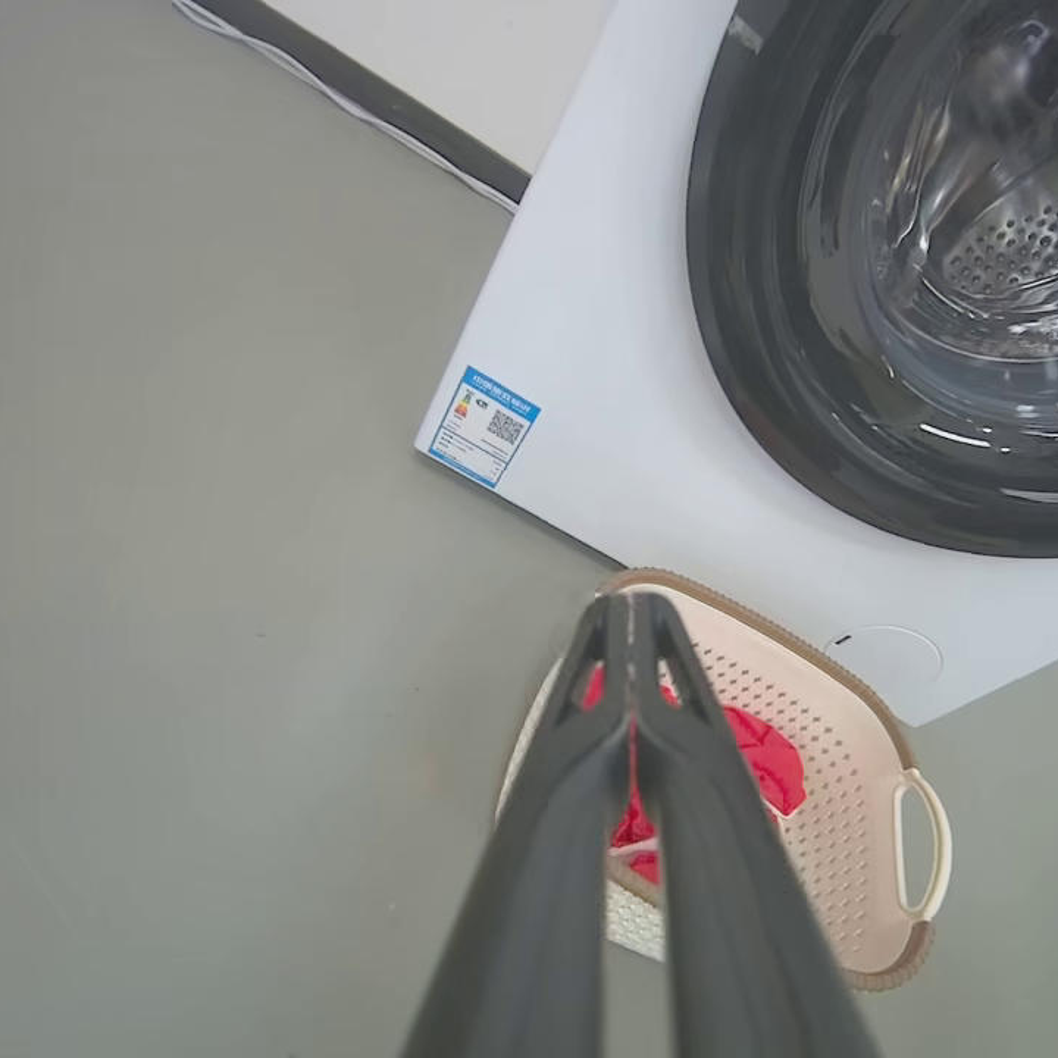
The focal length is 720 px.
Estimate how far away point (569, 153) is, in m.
0.443
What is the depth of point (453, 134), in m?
1.029
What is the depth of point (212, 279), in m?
0.684
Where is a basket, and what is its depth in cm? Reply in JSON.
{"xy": [776, 678], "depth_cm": 59.5}
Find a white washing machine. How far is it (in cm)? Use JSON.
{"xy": [998, 296], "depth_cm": 47.7}
